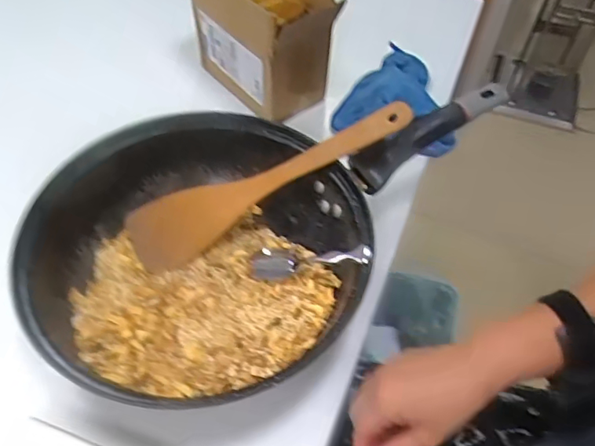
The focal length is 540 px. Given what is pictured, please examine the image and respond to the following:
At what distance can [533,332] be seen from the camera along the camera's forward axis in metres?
0.412

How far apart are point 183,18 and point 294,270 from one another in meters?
0.478

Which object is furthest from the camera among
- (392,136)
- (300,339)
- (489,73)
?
(489,73)

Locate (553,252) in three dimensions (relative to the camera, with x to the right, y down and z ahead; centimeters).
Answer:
(91.2, 10.4, 194.1)

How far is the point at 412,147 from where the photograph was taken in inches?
22.24

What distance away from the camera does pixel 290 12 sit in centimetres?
69.2

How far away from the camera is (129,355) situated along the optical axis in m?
0.462

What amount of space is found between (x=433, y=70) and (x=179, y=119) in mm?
801

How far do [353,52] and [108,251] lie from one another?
779 mm

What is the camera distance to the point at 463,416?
0.409m

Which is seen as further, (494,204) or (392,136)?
(494,204)

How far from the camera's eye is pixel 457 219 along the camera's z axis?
183.9 cm

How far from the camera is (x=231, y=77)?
2.405ft

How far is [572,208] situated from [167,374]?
72.54 inches

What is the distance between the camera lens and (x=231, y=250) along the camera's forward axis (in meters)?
0.595

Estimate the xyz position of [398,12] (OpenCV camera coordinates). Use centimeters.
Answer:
(19.0, -39.8, 102.5)

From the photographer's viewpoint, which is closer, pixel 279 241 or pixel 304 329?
pixel 304 329

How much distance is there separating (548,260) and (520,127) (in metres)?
0.489

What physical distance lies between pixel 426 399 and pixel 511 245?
1.649 meters

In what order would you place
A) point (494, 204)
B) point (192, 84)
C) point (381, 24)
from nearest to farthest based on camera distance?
point (192, 84)
point (381, 24)
point (494, 204)

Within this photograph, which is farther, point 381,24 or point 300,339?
point 381,24

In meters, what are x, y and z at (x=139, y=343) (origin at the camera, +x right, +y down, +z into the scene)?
(-0.140, 0.107, 0.473)

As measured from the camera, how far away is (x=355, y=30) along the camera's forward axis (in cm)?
110.0
